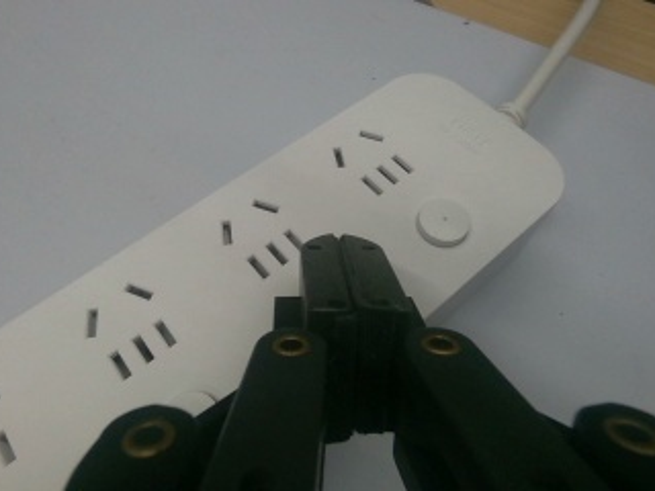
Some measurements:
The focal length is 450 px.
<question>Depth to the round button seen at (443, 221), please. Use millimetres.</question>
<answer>128 millimetres.</answer>
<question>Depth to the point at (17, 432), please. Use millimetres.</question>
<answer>95 millimetres.</answer>
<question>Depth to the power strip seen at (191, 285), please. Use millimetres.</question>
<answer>115 millimetres.</answer>
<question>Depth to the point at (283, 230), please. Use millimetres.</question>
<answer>125 millimetres.</answer>
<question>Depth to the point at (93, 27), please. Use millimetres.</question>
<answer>208 millimetres.</answer>
